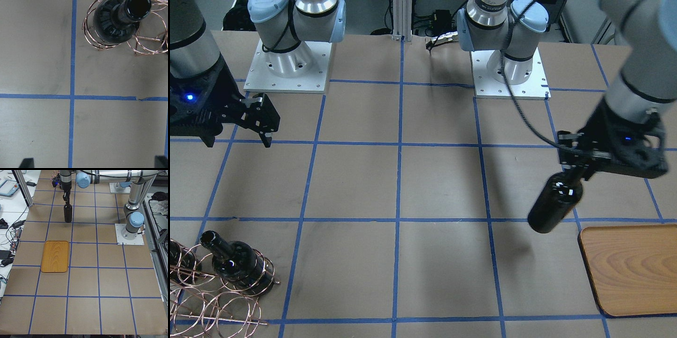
Q1. distance the basket at (145, 39) and the surface at (92, 114)
Use centimeters.
A1. 21.6 cm

Q2. How far from the camera would you say the surface at (75, 138) is? Use centimeters.
A2. 47.4 cm

Q3. From the camera, how far is the surface at (8, 35)? Use centimeters.
A3. 44.4 cm

Q4. Estimate the camera's range to the surface at (159, 93). Use centimeters.
A4. 47.6 cm

Q5. Measure the straight-line distance from the surface at (0, 149) to the surface at (159, 93). Use centimeters.
A5. 40.6 cm

Q6. What's the z-distance of the surface at (92, 114) from the camera? Use centimeters.
A6. 47.1 cm

Q7. How far from the camera would you say the surface at (66, 123) is? Use centimeters.
A7. 46.9 cm

Q8. From this vantage point, how far off is the surface at (143, 73)? Use centimeters.
A8. 46.9 cm

